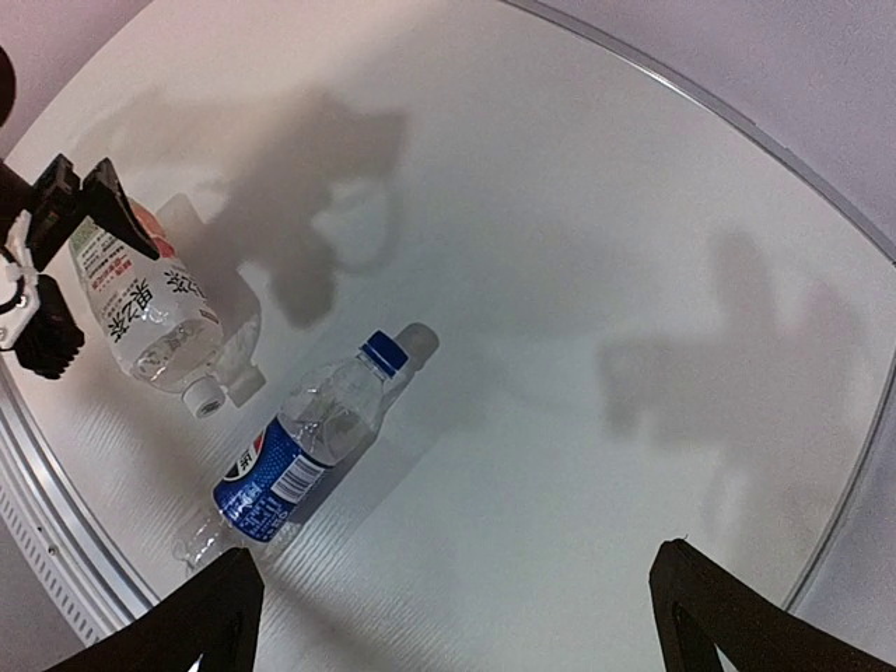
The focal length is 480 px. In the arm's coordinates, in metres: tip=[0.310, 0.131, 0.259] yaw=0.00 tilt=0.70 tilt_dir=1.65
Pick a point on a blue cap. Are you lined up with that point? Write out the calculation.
Blue cap: pixel (381, 349)
Where the gripper would land if it went straight down: (476, 495)
Error right in the image ~ -0.062 m
Error up in the image ~ 0.103 m
Image right, in the arm's axes = (cos(yaw), sin(yaw)) = (cos(0.00), sin(0.00)) = (1.000, 0.000)
Image up, in the arm's axes = (-sin(yaw), cos(yaw)) = (0.000, 1.000)
Move = error right * image right + error up * image up = -0.062 * (1.000, 0.000) + 0.103 * (0.000, 1.000) = (-0.062, 0.103) m
Target = tip + move = (0.310, 0.131) + (-0.062, 0.103) = (0.248, 0.234) m
Distance to move = sqrt((-0.062)**2 + 0.103**2) = 0.120 m
Lined up (within 0.02 m)? 0.120 >= 0.02, so no
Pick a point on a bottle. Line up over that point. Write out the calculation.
Bottle: pixel (154, 314)
Where the gripper would land if it went straight down: (476, 495)
Error right in the image ~ -0.232 m
Error up in the image ~ 0.126 m
Image right, in the arm's axes = (cos(yaw), sin(yaw)) = (cos(0.00), sin(0.00)) = (1.000, 0.000)
Image up, in the arm's axes = (-sin(yaw), cos(yaw)) = (0.000, 1.000)
Move = error right * image right + error up * image up = -0.232 * (1.000, 0.000) + 0.126 * (0.000, 1.000) = (-0.232, 0.126) m
Target = tip + move = (0.310, 0.131) + (-0.232, 0.126) = (0.078, 0.257) m
Distance to move = sqrt((-0.232)**2 + 0.126**2) = 0.264 m
Lined up to begin with (within 0.02 m)? 0.264 >= 0.02, so no
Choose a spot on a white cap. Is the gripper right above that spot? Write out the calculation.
White cap: pixel (203, 398)
Where the gripper would land if it went straight down: (476, 495)
Error right in the image ~ -0.213 m
Error up in the image ~ 0.071 m
Image right, in the arm's axes = (cos(yaw), sin(yaw)) = (cos(0.00), sin(0.00)) = (1.000, 0.000)
Image up, in the arm's axes = (-sin(yaw), cos(yaw)) = (0.000, 1.000)
Move = error right * image right + error up * image up = -0.213 * (1.000, 0.000) + 0.071 * (0.000, 1.000) = (-0.213, 0.071) m
Target = tip + move = (0.310, 0.131) + (-0.213, 0.071) = (0.097, 0.202) m
Distance to move = sqrt((-0.213)**2 + 0.071**2) = 0.225 m
Lined up (within 0.02 m)? 0.225 >= 0.02, so no
